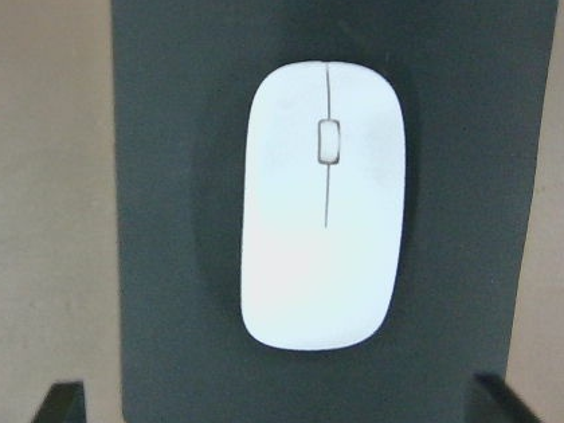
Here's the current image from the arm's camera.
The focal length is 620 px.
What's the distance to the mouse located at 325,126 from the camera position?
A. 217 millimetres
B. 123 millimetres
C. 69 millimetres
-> A
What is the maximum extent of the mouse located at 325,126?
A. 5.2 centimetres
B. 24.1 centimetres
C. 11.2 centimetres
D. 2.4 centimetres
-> C
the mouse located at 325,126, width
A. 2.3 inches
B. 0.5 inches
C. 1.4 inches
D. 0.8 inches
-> A
